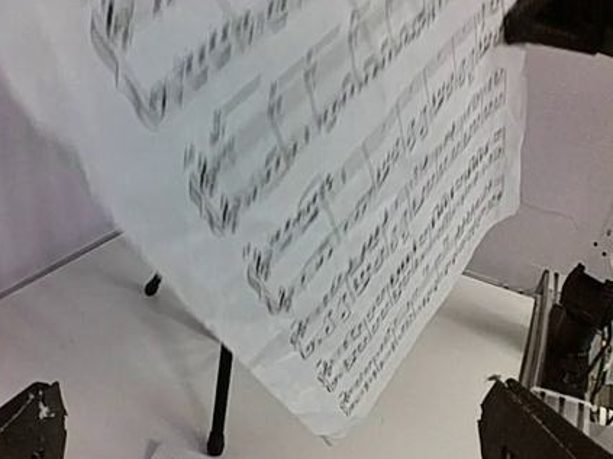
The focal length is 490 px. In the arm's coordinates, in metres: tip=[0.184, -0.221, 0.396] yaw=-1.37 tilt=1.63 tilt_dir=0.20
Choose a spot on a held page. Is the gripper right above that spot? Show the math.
Held page: pixel (303, 115)
Spot straight below the gripper: below the picture
Offset right in the picture ≈ 0.005 m
Offset up in the picture ≈ 0.063 m
Picture right, in the arm's axes = (cos(yaw), sin(yaw)) = (cos(-1.37), sin(-1.37)) = (0.199, -0.980)
Picture up, in the arm's axes = (-sin(yaw), cos(yaw)) = (0.980, 0.199)
Move = offset right · picture right + offset up · picture up = 0.005 · (0.199, -0.980) + 0.063 · (0.980, 0.199) = (0.063, 0.008) m
Goal = tip + move = (0.184, -0.221) + (0.063, 0.008) = (0.247, -0.213) m
Length of the move = √(0.063² + 0.008²) = 0.064 m
Lined up (within 0.02 m)? 0.064 ≥ 0.02, so no
